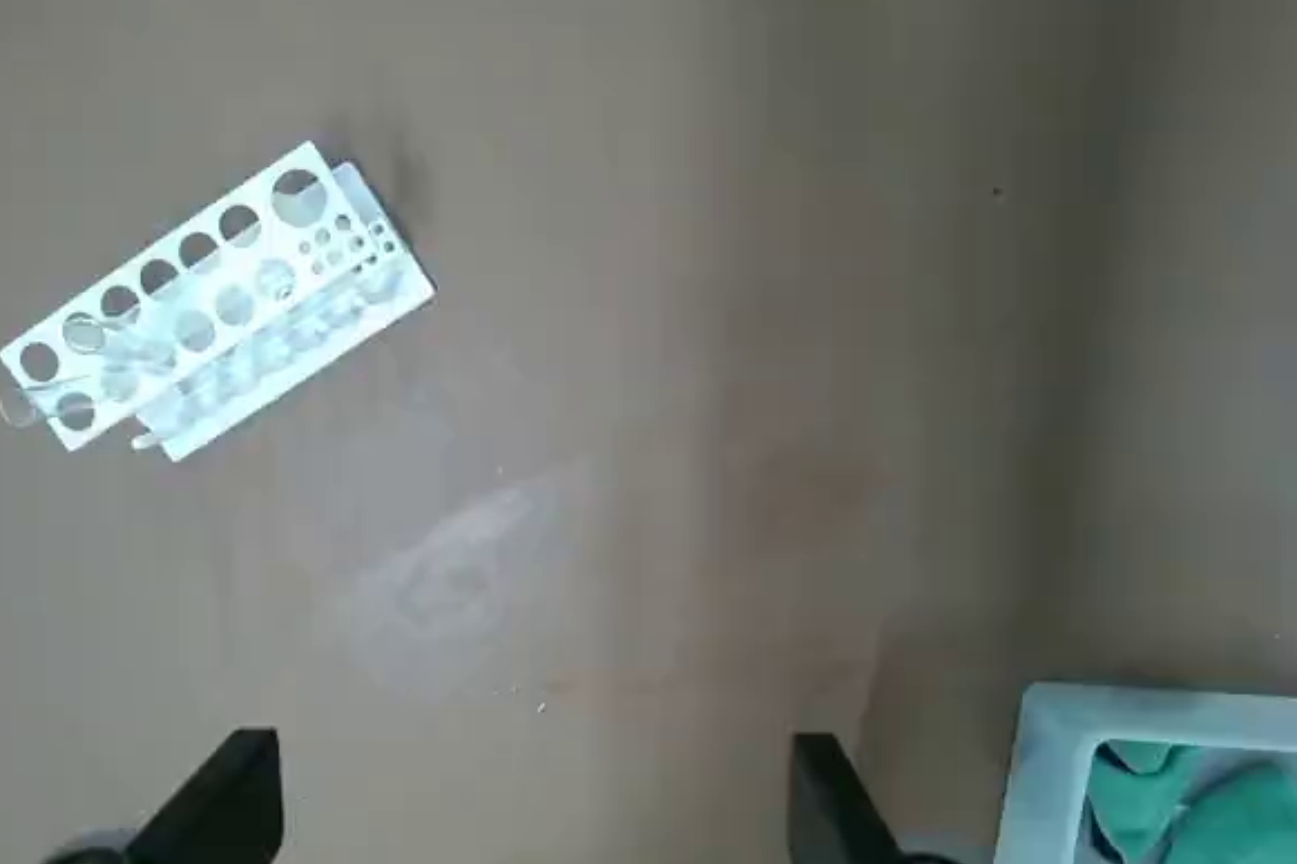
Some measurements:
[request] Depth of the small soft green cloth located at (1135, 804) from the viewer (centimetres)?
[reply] approximately 61.2 centimetres
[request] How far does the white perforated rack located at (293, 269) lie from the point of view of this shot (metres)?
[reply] approximately 0.484 metres
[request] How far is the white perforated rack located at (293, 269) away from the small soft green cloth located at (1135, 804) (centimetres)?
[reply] approximately 67.0 centimetres
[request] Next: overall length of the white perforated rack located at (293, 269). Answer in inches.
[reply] approximately 9.4 inches
